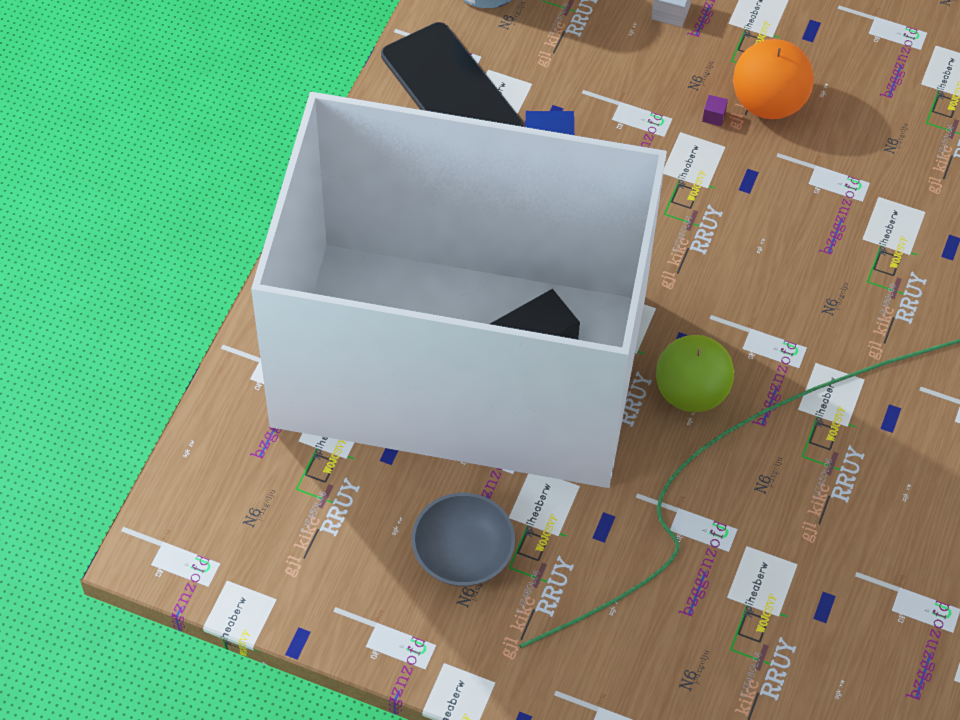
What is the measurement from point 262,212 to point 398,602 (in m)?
1.136

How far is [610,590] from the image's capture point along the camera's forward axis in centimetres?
184.2

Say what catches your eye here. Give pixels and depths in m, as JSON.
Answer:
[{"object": "phone", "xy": [446, 76], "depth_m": 2.112}, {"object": "bowl", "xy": [463, 539], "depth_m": 1.860}]

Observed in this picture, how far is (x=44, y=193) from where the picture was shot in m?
2.886

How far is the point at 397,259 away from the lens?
6.588 ft

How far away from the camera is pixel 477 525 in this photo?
186.6 centimetres

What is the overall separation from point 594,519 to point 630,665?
0.137 meters

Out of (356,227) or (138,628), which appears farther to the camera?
(138,628)

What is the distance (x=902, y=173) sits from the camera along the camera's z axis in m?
2.071

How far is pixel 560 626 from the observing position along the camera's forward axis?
1820 mm

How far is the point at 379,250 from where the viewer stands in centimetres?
200.5

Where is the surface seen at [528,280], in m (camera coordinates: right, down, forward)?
(0.044, -0.072, 1.998)

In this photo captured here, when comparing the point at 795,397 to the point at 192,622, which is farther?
the point at 795,397

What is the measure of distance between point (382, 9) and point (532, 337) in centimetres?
143.7

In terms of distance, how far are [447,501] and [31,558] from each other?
35.93 inches

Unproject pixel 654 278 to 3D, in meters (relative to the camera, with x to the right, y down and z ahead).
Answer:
(0.159, -0.074, 2.005)

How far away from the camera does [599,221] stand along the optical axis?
6.233 feet

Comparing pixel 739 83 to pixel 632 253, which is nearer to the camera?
pixel 632 253
